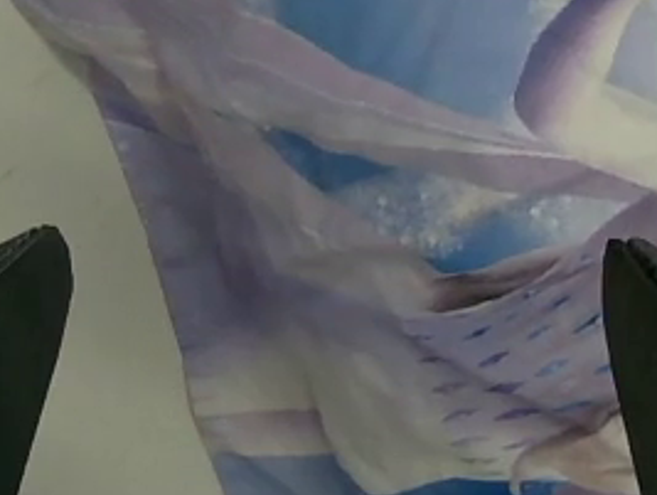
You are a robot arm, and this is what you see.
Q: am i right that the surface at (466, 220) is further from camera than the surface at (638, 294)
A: yes
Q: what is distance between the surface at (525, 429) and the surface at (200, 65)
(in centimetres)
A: around 16.2 centimetres
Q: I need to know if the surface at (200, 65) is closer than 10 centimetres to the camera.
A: no
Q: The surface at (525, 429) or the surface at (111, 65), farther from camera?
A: the surface at (111, 65)
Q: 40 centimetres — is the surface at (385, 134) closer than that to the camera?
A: yes
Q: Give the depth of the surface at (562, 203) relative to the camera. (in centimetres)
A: around 29.5 centimetres
